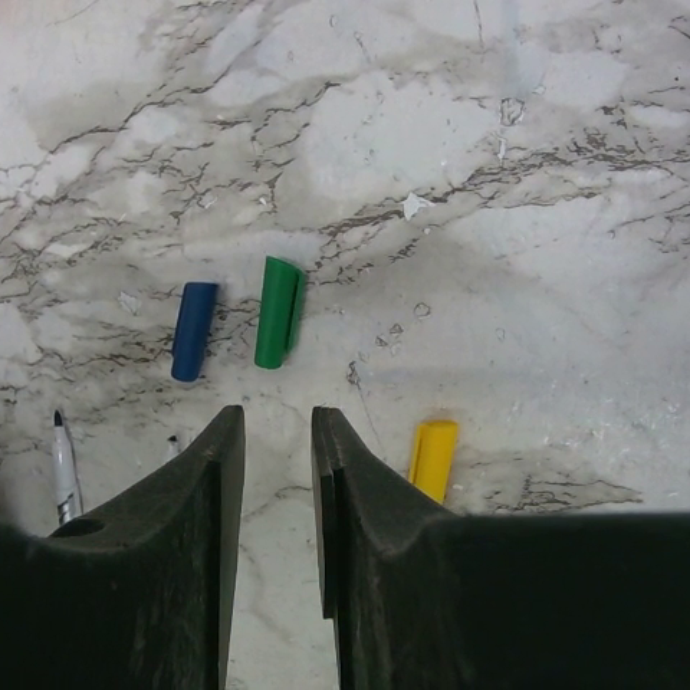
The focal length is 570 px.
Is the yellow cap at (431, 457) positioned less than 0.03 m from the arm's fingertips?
no
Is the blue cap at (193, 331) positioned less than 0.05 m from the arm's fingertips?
no
